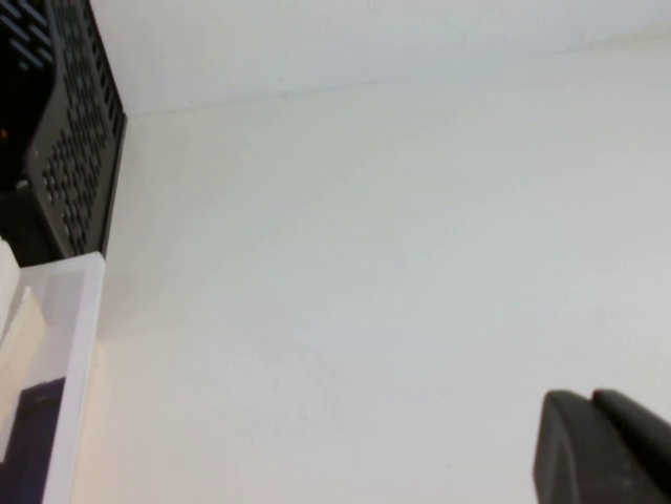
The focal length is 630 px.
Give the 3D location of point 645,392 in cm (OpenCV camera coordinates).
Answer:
(14.9, 6.0, 30.6)

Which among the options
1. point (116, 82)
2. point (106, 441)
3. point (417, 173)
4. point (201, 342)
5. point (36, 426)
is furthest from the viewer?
point (116, 82)

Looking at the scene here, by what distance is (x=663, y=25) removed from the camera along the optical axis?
2.026 ft

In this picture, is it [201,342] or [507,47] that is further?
[507,47]

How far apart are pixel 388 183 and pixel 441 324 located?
0.15 meters

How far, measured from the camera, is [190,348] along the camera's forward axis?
349 millimetres

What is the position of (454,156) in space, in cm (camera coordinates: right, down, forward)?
(9.1, -8.2, 48.2)

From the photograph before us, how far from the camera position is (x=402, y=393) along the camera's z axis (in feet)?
1.03

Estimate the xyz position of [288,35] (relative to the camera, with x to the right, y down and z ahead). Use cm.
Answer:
(-3.9, -20.2, 55.9)

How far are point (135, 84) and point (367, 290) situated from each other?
31.8 cm

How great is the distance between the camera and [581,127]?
0.50 m

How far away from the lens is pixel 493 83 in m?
0.57

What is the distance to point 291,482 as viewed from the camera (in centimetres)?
28.3

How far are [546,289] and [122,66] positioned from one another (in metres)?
0.40

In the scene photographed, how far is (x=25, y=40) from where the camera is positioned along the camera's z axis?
50.9cm

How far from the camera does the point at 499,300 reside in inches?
14.17

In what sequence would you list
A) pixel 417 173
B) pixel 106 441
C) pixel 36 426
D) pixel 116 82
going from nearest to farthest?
pixel 36 426 < pixel 106 441 < pixel 417 173 < pixel 116 82

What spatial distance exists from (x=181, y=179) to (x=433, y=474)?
0.991ft

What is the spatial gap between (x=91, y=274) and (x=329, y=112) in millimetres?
289

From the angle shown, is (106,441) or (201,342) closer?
(106,441)

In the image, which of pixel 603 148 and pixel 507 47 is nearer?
pixel 603 148

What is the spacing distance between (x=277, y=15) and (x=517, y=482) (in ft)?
1.41

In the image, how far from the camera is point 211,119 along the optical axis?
556 millimetres
